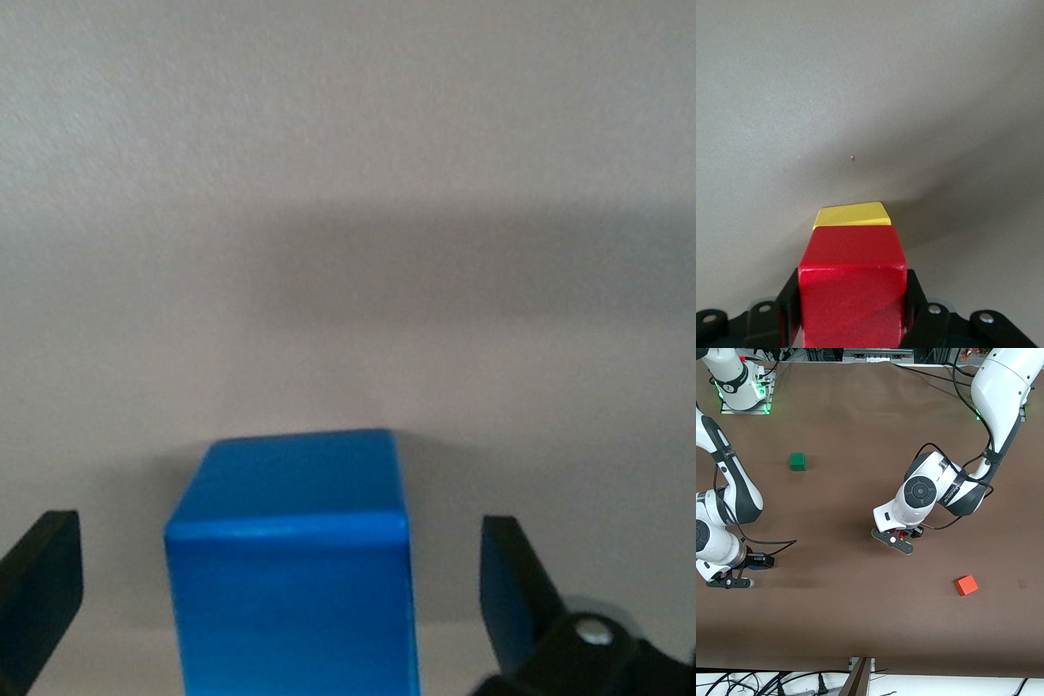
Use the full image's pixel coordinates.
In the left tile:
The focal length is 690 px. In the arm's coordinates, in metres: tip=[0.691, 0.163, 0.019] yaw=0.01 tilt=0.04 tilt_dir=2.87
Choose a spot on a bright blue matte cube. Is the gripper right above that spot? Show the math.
Bright blue matte cube: at (292, 566)
Where the gripper would land: (288, 532)
Offset right in the image: about 0.003 m
Offset up in the image: about 0.002 m
Image right, in the arm's axes = (cos(yaw), sin(yaw)) = (cos(0.01), sin(0.01)) = (1.000, 0.010)
Image up, in the arm's axes = (-sin(yaw), cos(yaw)) = (-0.010, 1.000)
Move = offset right * image right + offset up * image up = 0.003 * (1.000, 0.010) + 0.002 * (-0.010, 1.000) = (0.003, 0.002) m
Goal = tip + move = (0.691, 0.163) + (0.003, 0.002) = (0.694, 0.165) m
Length of the move = sqrt(0.003^2 + 0.002^2) = 0.004 m
Lined up (within 0.02 m)? 0.004 < 0.02, so yes
